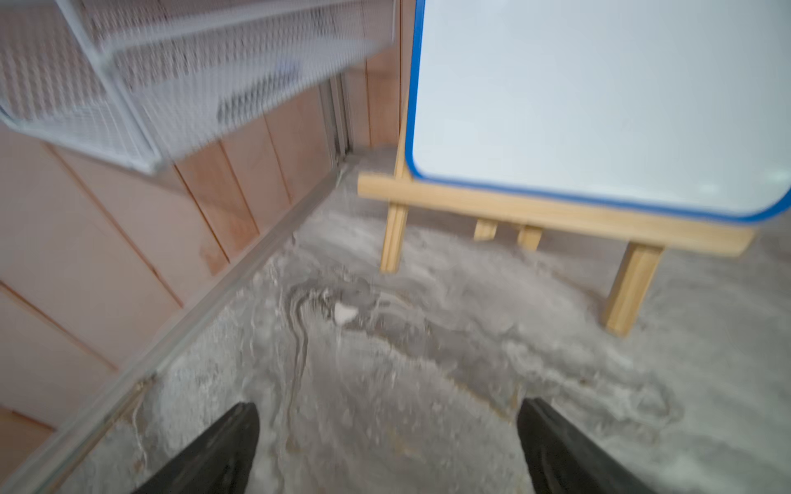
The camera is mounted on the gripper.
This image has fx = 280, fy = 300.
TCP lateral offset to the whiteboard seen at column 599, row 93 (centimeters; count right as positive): 12
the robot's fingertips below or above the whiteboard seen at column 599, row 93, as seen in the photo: below
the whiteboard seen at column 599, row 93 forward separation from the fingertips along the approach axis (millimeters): 110
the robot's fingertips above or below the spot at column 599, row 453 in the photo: above
